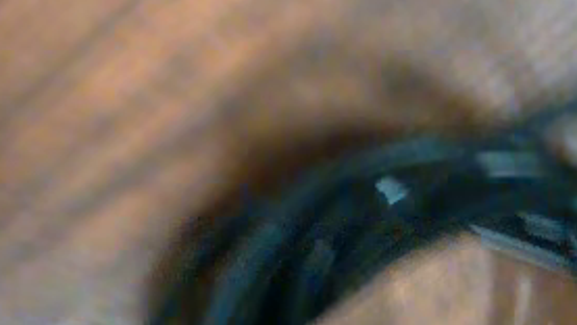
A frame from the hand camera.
the coil @ (457, 211) camera range = 10.4 centimeters.
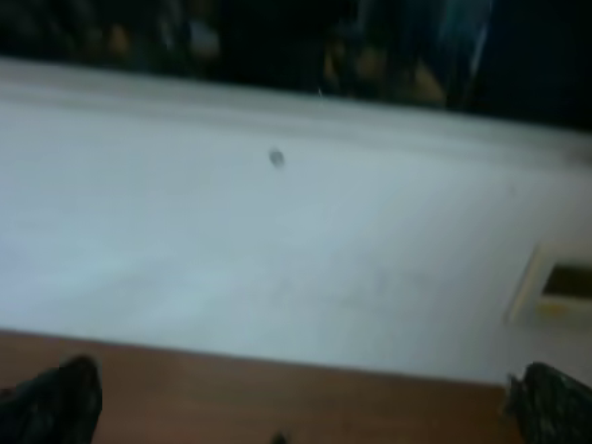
the spot at pixel (47, 58) camera range = 52.2 centimeters.
